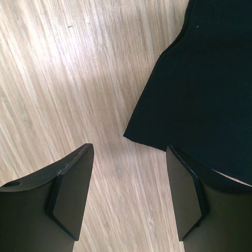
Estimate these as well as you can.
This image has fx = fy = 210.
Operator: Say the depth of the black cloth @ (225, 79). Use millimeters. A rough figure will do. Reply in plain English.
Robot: About 157 millimetres from the camera.
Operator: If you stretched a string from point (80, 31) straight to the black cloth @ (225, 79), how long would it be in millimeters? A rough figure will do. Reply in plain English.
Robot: It comes to 114 millimetres.
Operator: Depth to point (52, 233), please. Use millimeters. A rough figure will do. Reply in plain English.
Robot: The depth is 79 millimetres.
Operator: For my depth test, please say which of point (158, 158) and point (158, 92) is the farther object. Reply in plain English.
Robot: Point (158, 158).
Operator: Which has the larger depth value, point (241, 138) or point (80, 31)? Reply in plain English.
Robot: Point (241, 138) is deeper.
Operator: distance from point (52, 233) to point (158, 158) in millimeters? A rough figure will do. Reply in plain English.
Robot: Around 122 millimetres, point to point.
